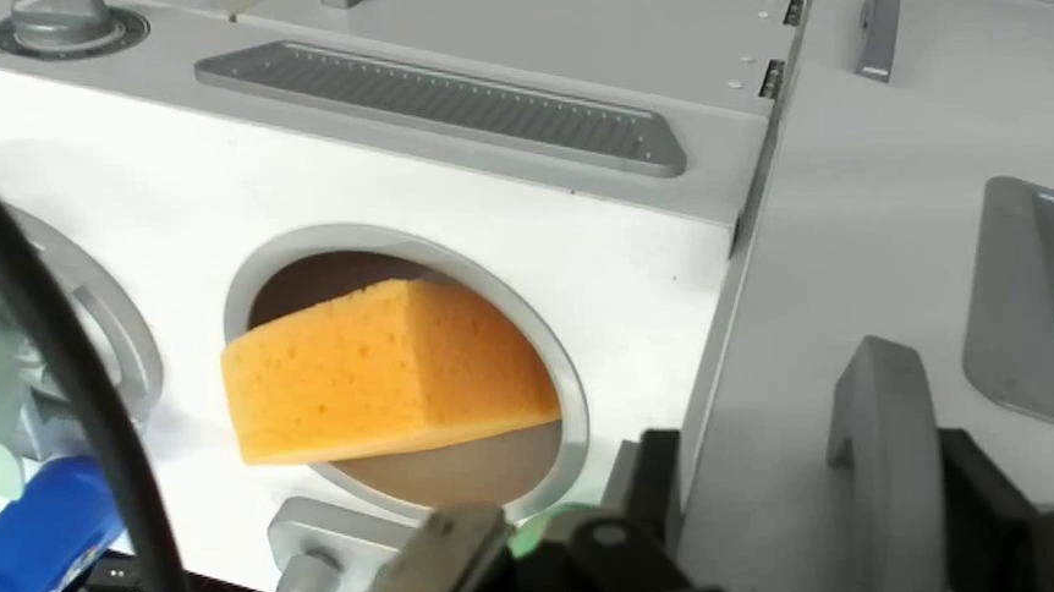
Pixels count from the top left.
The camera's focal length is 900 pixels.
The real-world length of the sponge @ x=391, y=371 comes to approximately 12 cm.
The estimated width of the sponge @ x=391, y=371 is 6 cm.
